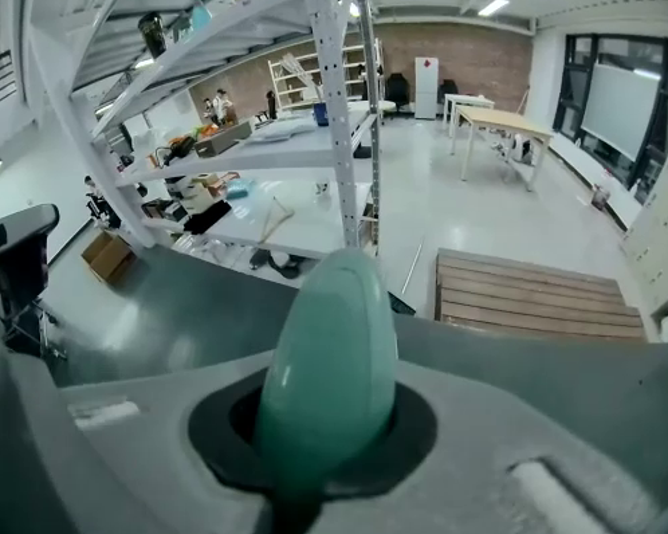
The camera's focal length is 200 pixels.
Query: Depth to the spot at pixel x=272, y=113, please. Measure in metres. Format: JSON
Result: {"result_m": 3.56}
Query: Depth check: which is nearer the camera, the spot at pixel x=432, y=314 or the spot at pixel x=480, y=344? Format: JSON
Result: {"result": "spot at pixel x=480, y=344"}
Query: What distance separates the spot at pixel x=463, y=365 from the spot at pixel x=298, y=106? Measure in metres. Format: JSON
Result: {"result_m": 6.02}
